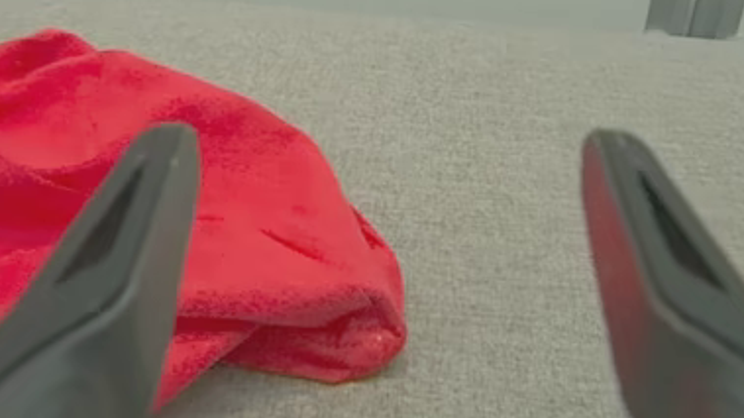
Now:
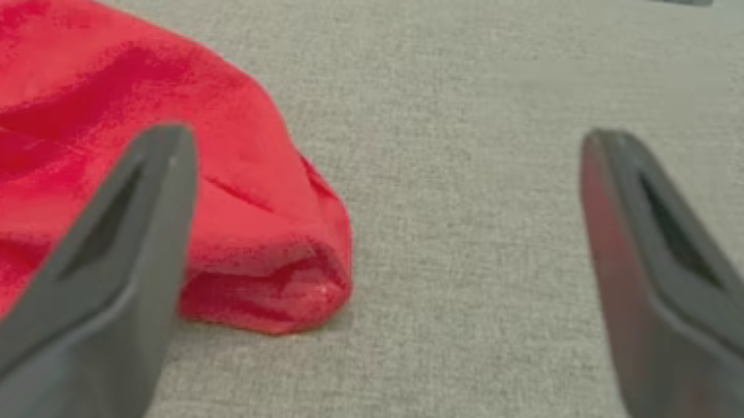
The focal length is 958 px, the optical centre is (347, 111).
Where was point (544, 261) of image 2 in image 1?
[591, 304]
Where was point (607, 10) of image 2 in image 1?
[637, 48]
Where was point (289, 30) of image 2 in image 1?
[327, 79]
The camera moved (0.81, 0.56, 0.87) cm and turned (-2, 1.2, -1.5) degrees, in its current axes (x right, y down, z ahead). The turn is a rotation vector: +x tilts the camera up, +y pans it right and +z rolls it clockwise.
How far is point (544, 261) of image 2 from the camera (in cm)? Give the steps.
Match in image 1: (591, 304)
Lens distortion: small
Without the rotation = (591, 304) rotated by (2, -1.2, 1.5) degrees = (564, 275)
Disparity in x = 564 - 544 = 20 px
Pixels from centre = 564 - 347 = 217 px
Depth = (focal length * move right - pixels from centre * move ahead) / disparity = (958 * 0.81 - 217 * 0.87) / 20 = (775.98 - 188.79) / 20 = 587.19 / 20 = 29.4 cm
